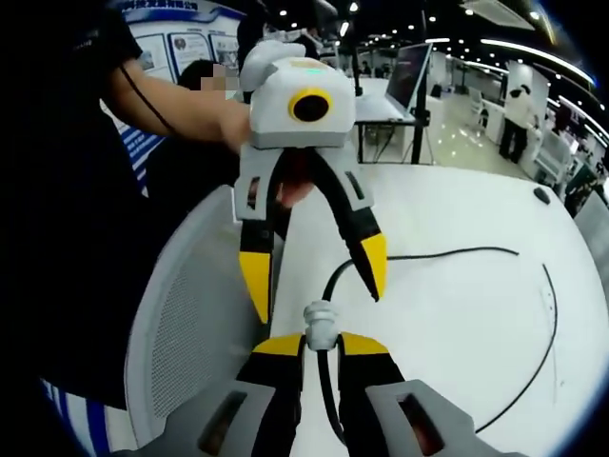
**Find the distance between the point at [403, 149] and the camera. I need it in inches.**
~72.2 inches.

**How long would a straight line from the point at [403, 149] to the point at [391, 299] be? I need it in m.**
~2.023 meters.

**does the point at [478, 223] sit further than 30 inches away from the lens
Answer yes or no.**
No.

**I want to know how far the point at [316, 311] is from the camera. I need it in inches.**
~4.6 inches.

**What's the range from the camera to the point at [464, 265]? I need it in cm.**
~30.5 centimeters.

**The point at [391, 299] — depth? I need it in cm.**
~29.3 centimeters.

